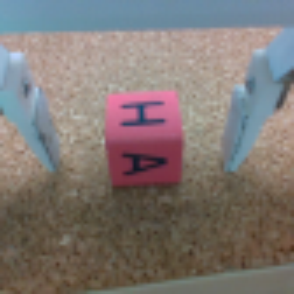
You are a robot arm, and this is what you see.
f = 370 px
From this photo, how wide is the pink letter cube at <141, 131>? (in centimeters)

3.2cm

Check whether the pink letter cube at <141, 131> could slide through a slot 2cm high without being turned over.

no

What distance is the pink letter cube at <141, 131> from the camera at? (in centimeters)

16.8cm

